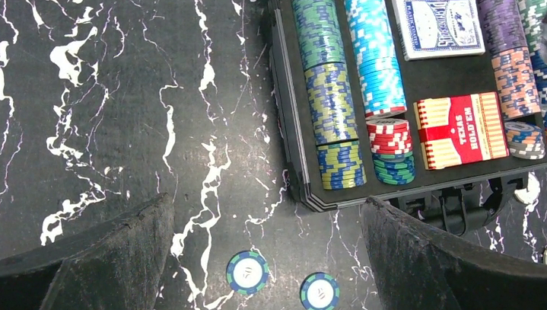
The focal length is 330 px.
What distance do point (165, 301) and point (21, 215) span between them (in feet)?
0.466

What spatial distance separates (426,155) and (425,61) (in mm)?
93

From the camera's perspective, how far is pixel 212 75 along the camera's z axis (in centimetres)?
32.5

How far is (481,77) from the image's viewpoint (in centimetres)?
33.5

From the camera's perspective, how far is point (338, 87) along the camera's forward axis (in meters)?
0.279

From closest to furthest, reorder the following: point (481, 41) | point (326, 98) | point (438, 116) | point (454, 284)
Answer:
1. point (454, 284)
2. point (326, 98)
3. point (438, 116)
4. point (481, 41)

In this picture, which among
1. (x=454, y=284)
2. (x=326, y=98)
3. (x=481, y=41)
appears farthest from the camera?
(x=481, y=41)

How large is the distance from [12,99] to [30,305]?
29.5 centimetres

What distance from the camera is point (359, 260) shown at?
1.104ft

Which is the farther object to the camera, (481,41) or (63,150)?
(481,41)

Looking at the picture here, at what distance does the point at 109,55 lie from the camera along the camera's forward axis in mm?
304

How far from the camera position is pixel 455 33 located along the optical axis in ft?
1.069

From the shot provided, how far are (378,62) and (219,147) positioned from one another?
0.164m

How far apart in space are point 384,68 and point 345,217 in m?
0.150

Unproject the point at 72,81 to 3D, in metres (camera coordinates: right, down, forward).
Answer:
(-0.181, -0.066, 0.294)

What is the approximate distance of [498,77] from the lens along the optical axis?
33.7 cm

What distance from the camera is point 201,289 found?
0.977 feet

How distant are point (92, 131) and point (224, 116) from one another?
0.119 meters

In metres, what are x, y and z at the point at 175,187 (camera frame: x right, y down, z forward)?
(-0.091, 0.030, 0.303)

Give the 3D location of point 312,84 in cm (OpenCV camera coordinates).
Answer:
(3.3, -6.0, 28.4)

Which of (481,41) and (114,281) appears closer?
(114,281)

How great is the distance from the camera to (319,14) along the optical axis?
285mm

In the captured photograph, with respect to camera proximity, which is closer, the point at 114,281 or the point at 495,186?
the point at 114,281
